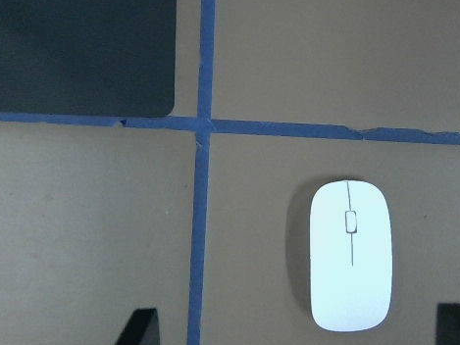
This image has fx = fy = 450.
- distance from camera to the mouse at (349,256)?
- The range from the camera to the mouse at (349,256) is 0.326 m.
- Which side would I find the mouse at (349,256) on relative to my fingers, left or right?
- Relative to my fingers, the mouse at (349,256) is on my right.
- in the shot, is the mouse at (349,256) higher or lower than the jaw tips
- In the shot, the mouse at (349,256) appears higher than the jaw tips.
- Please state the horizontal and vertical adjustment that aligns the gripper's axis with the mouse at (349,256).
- In the tool frame, pointing the fingers straight at the mouse at (349,256) calls for a shift of 0.051 m to the right and 0.032 m down.
